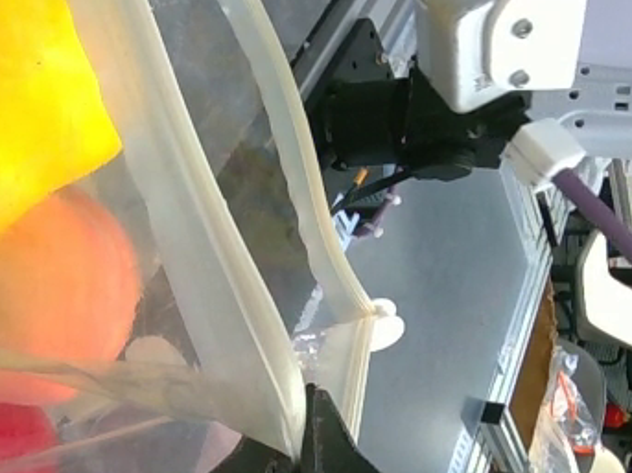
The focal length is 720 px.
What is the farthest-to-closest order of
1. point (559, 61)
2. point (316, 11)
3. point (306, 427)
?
1. point (316, 11)
2. point (559, 61)
3. point (306, 427)

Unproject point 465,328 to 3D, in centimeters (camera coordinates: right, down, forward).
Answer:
(17.2, 10.7, 83.0)

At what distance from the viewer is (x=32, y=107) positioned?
198 millimetres

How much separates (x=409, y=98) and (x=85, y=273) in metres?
0.351

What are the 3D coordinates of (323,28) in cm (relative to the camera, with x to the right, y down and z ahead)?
(0.5, -16.0, 57.8)

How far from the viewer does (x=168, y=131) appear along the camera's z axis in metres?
0.132

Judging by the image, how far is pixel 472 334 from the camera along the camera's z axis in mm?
853

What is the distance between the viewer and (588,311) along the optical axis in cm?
301.6

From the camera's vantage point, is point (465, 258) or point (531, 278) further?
point (531, 278)

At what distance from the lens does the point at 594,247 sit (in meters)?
3.113

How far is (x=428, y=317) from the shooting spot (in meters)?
0.745

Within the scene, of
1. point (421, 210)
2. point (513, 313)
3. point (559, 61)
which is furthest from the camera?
point (513, 313)

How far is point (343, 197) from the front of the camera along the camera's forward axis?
0.592 metres

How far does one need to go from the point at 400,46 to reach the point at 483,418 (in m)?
0.457

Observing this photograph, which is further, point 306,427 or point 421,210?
point 421,210

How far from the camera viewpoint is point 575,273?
310.6 centimetres

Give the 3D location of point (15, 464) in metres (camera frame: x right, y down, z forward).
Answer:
(-0.086, 0.065, 0.198)

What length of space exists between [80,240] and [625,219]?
1448 millimetres

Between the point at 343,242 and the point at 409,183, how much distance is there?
136 mm

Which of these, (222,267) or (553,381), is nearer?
(222,267)

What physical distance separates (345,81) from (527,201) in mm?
512

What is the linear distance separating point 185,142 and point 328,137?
0.426 m

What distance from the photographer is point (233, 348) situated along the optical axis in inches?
5.07
